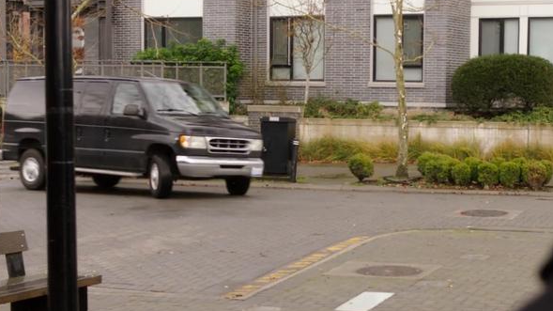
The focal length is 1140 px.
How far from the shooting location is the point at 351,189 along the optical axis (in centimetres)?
2075

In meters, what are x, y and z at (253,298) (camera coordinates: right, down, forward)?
(-0.21, 1.27, 10.14)

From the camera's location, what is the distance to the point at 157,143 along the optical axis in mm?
19017

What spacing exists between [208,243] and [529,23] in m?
18.5

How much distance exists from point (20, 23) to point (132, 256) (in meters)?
32.5

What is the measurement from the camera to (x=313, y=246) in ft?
43.6

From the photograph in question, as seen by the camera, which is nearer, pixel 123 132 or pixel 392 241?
pixel 392 241

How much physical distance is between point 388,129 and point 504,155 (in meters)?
3.01

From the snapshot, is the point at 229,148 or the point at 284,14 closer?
the point at 229,148

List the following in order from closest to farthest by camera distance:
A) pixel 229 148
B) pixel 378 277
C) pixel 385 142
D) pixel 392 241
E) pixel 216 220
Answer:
1. pixel 378 277
2. pixel 392 241
3. pixel 216 220
4. pixel 229 148
5. pixel 385 142

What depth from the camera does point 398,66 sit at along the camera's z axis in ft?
74.6

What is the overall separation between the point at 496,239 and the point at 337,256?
7.63ft

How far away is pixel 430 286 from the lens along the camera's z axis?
34.3ft

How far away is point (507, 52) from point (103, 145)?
14291 mm

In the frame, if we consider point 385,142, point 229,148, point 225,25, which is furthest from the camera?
point 225,25

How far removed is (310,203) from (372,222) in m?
2.73

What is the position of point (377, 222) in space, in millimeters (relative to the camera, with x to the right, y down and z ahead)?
(1399, 920, 15687)

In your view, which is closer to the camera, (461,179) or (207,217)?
(207,217)

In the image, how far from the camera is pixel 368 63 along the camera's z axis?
101 ft

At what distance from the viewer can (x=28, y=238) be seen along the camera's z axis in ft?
47.3

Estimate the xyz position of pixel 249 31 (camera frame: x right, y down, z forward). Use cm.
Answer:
(-78, -354, 3266)

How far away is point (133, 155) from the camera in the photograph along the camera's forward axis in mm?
19309

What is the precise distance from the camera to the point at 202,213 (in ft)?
54.5
